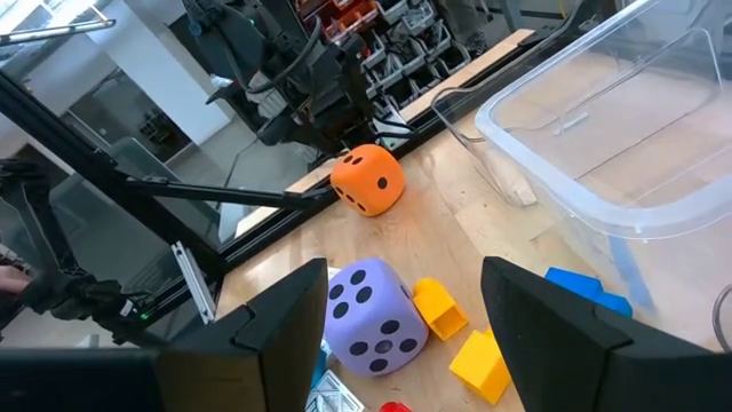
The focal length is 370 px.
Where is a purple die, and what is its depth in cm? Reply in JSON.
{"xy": [374, 324], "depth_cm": 31.3}
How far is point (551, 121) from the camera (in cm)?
32.9
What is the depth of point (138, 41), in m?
4.398
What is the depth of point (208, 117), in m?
4.920
